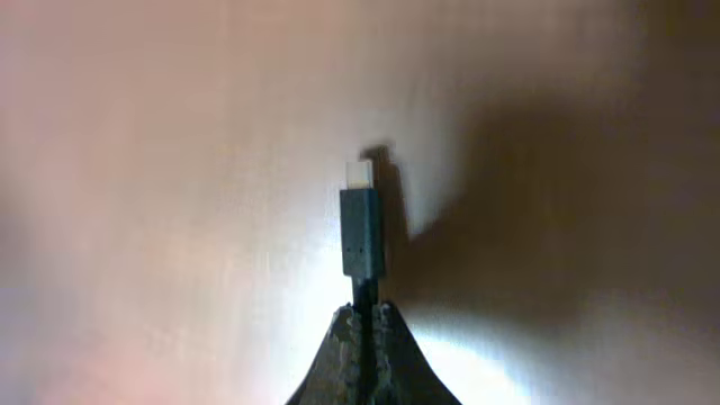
Is the small connector at (360, 225) more in the foreground than the surface at (57, 347)?

yes

How long would a straight line from the surface at (57, 347) to the surface at (231, 282) be, in m? Just the number.

0.114

Which of the surface at (476, 127) and the surface at (252, 360) is the camera farther from?

surface at (252, 360)

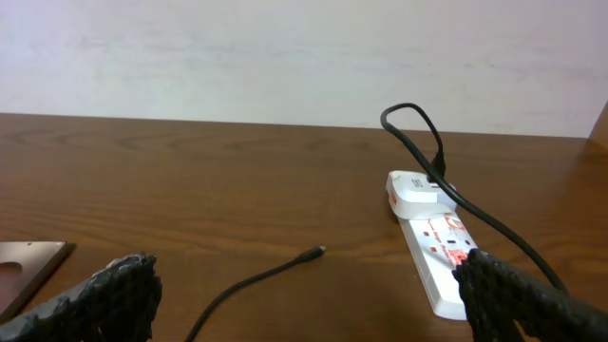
Is the pale wall at (286, 57) more in the foreground than the connector at (313, 254)?

no

How long would a straight line from the pale wall at (286, 57) to the connector at (313, 254) be, in m? Just the number.

0.371

Which of the surface at (282, 112) and the socket at (437, 241) is the camera farther from?

surface at (282, 112)

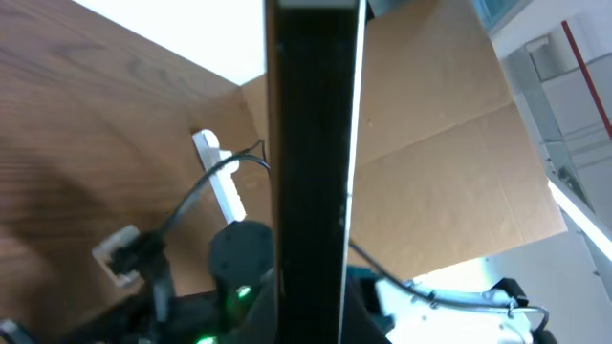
Is the brown board at (440, 143) more in the foreground than the phone at (311, 143)?

no

How long would a straight line from the phone at (311, 143) to the surface at (590, 224) be, in m? Just the number.

3.356

Which of the surface at (271, 306) and the surface at (575, 37) is the camera farther from?

surface at (575, 37)

